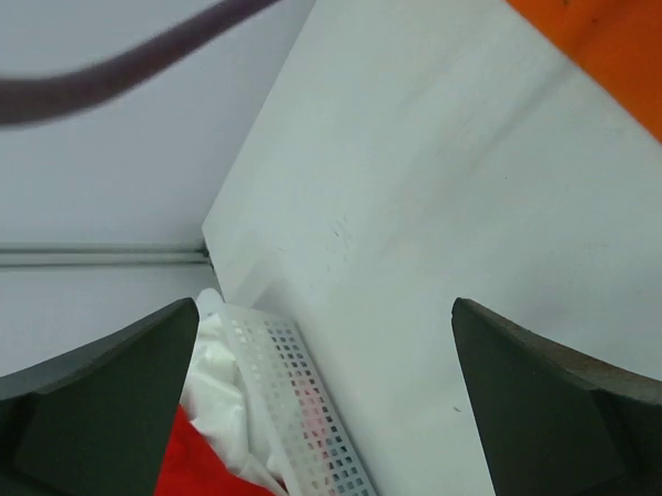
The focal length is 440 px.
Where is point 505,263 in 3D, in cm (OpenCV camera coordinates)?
(12.3, 1.1, 30.9)

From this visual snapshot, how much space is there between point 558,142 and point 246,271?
436 mm

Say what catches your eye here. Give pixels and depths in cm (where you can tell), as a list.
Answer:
- white perforated basket (303, 405): 41.9 cm
- purple cable (135, 61)
- white t-shirt (220, 383): 41.8 cm
- red t-shirt (196, 477): 35.7 cm

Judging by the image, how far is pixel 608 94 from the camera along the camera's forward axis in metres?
0.258

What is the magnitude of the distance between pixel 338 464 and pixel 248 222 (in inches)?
13.34

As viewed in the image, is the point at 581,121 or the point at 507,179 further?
the point at 507,179

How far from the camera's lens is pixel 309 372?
0.461 metres

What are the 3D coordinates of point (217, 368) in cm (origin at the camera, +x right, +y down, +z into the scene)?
(-11.3, 12.1, 43.2)

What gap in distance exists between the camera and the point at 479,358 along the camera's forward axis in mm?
124

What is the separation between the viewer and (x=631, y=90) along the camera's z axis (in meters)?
0.245

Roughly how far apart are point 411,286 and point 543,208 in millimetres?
129

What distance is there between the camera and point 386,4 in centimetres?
40.3

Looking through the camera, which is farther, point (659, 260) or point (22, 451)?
point (659, 260)

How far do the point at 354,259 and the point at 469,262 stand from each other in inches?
5.19

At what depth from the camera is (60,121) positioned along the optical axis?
478 mm

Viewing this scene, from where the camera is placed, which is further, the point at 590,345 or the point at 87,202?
the point at 87,202

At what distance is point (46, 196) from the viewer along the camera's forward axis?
1.805 ft

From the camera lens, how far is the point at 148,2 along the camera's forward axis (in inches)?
16.52
